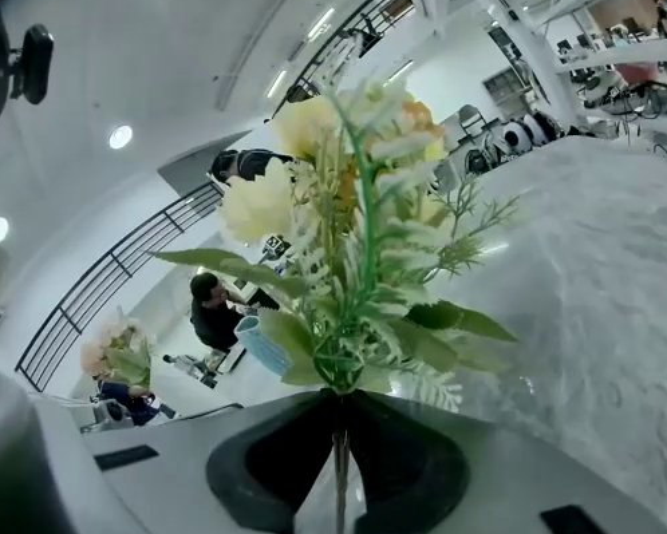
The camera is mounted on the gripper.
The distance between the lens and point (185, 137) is 470.9 cm.
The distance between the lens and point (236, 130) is 590.6 cm.
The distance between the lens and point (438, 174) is 337.1 cm.
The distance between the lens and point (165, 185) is 426.1 cm.
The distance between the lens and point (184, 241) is 401.2 cm.
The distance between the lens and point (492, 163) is 171.4 cm.
